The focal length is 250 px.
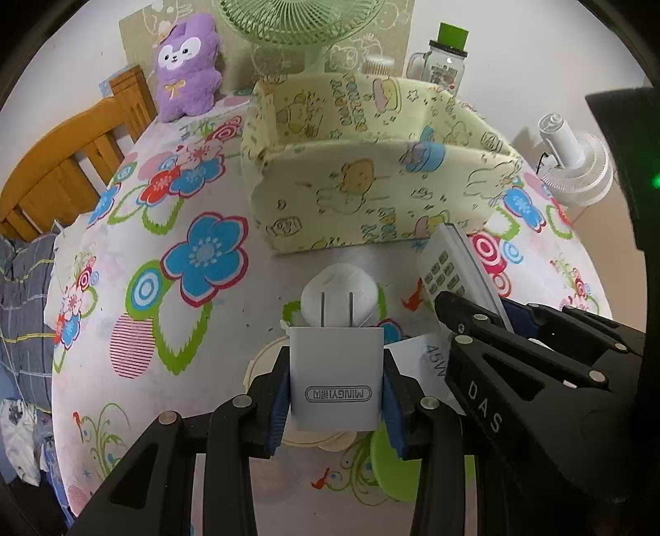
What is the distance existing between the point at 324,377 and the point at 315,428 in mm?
23

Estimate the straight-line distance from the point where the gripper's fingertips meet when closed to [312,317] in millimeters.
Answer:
37

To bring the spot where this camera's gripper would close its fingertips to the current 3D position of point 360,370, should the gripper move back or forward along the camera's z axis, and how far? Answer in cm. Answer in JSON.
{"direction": "back", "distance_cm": 3.4}

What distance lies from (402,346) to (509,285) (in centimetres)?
14.0

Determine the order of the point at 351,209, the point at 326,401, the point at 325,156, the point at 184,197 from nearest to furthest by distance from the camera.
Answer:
the point at 326,401, the point at 325,156, the point at 351,209, the point at 184,197

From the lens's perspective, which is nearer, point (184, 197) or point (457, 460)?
point (457, 460)

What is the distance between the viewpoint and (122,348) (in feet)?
0.506

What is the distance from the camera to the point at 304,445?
13.2 centimetres

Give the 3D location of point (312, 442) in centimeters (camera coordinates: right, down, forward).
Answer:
(-1.2, 9.3, 13.2)

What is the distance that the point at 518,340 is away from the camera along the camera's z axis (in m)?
0.076

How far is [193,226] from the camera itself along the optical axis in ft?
0.690

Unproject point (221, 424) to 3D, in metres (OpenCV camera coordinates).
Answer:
(-0.033, 0.040, 0.063)

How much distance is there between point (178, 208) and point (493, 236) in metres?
0.329

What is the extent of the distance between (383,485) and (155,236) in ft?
0.938

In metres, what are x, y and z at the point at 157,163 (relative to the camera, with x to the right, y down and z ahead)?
(-0.248, -0.178, 0.263)

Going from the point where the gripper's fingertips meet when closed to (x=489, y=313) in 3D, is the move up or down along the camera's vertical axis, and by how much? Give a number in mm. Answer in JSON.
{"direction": "up", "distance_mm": 23}

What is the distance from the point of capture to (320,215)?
159 mm

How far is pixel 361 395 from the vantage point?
0.094 m

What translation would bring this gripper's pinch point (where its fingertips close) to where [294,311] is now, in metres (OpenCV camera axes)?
(-0.027, -0.018, 0.048)

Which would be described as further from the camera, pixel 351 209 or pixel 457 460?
pixel 351 209

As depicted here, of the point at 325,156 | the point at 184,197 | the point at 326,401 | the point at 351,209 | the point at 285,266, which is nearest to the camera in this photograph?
the point at 326,401

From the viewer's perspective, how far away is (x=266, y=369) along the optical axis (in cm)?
15.2

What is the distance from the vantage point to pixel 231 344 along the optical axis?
0.165 meters

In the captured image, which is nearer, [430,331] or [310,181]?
[310,181]

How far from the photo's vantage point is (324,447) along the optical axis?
13.3 cm

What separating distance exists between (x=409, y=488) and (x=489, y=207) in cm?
22.2

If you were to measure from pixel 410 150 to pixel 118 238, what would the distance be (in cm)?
29.5
